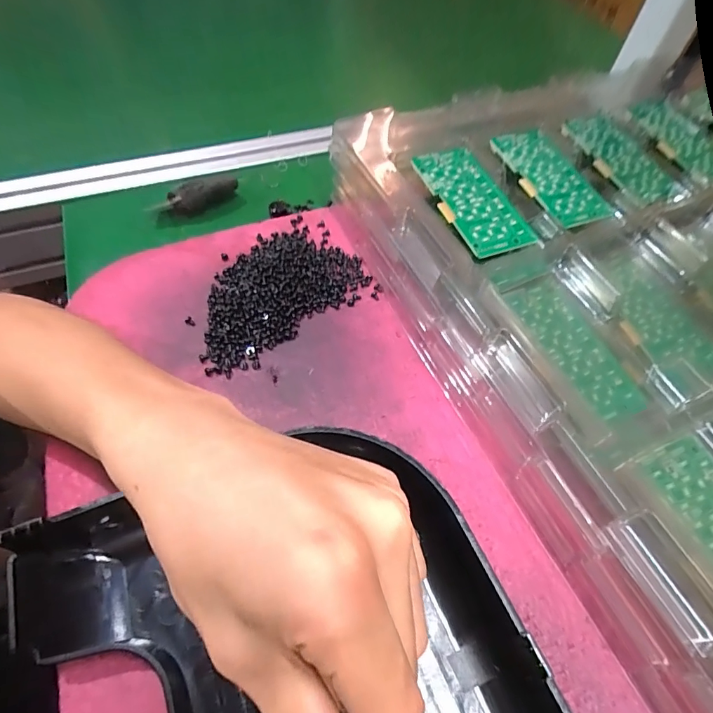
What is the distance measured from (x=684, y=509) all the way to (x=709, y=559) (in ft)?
0.072

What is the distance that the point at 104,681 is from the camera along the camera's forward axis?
0.191 metres

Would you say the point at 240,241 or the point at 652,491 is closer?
the point at 652,491

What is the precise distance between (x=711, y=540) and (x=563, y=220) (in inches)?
7.82

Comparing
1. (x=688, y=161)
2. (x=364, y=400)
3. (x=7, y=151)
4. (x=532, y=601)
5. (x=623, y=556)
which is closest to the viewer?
(x=623, y=556)

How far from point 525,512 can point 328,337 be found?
0.160 m

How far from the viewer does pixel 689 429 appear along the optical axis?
0.228 meters

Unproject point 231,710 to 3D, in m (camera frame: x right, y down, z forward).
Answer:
(-0.053, 0.151, 0.186)

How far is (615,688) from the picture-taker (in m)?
0.201

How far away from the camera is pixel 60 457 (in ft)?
0.797

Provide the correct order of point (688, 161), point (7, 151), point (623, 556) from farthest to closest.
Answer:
point (7, 151), point (688, 161), point (623, 556)

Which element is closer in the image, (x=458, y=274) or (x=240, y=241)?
(x=458, y=274)

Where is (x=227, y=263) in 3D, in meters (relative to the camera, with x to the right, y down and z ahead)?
(-0.096, -0.070, 0.326)

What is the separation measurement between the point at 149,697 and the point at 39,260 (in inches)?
15.09

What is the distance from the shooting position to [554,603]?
218 millimetres

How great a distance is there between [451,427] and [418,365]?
4.6 centimetres

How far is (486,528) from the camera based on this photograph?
235 mm

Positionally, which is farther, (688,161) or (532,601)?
(688,161)

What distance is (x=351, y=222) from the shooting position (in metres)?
0.353

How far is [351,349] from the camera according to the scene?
293mm

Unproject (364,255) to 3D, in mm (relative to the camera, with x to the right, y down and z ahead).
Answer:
(6, -78, 338)

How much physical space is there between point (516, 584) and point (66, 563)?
217 millimetres

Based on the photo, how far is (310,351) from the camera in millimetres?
289
